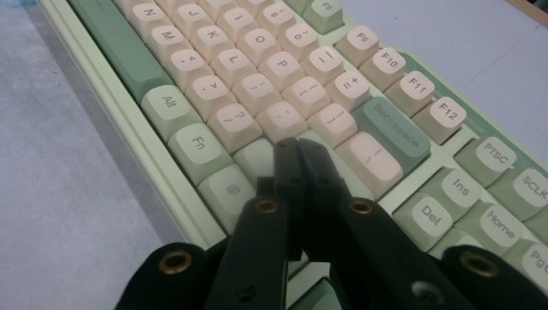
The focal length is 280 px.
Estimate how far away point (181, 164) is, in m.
0.112
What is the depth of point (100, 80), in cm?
12.6
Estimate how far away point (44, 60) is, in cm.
14.9
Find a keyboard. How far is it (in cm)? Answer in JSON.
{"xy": [259, 83], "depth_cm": 12.8}
